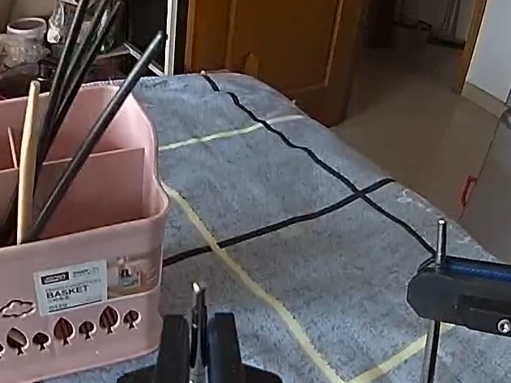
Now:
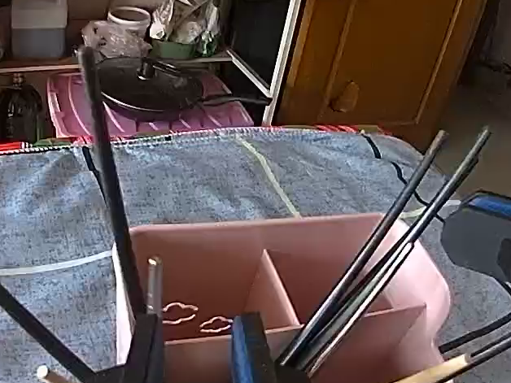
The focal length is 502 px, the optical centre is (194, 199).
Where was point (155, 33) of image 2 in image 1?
[52, 38]
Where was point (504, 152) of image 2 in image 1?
[432, 105]
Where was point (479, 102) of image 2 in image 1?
[400, 61]
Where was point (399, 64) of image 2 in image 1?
[295, 30]
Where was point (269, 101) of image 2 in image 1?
hidden
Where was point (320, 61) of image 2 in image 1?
[213, 38]
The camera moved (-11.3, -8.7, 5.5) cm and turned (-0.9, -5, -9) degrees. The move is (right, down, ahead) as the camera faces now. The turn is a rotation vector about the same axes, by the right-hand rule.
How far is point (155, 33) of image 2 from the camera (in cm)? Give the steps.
In image 1: (52, 38)
Lens distortion: too large to triangulate
Estimated depth ~ 142.2 cm
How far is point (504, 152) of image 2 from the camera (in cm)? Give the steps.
In image 1: (432, 105)
Lens distortion: too large to triangulate
Estimated depth ~ 229.9 cm
